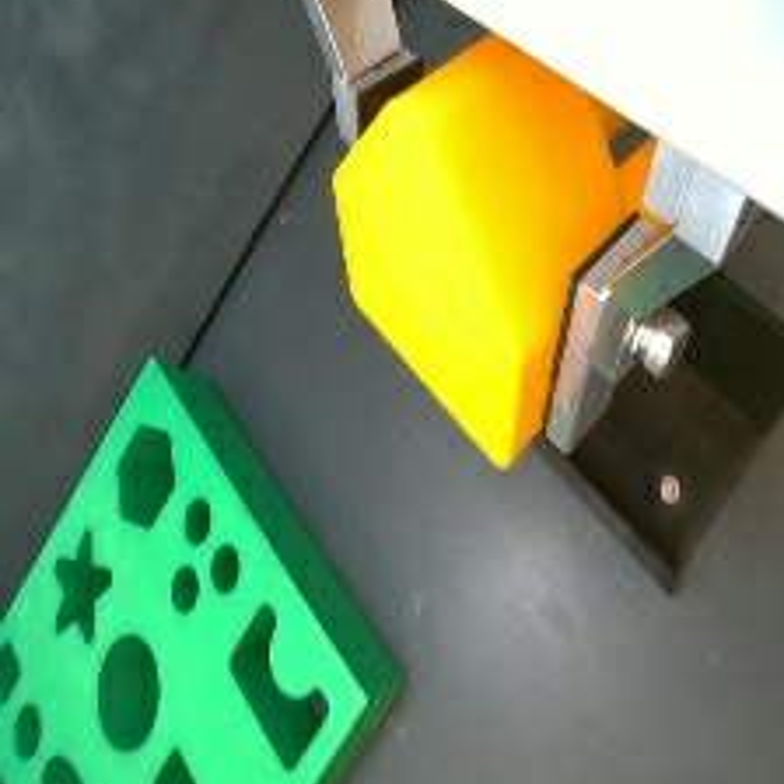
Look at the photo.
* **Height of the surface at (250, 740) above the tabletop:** 2.0 inches
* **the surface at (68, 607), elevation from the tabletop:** 1.7 inches
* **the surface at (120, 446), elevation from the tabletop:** 2.0 inches
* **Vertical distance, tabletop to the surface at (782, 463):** 0.0 inches
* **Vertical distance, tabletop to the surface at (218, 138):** 1.7 inches
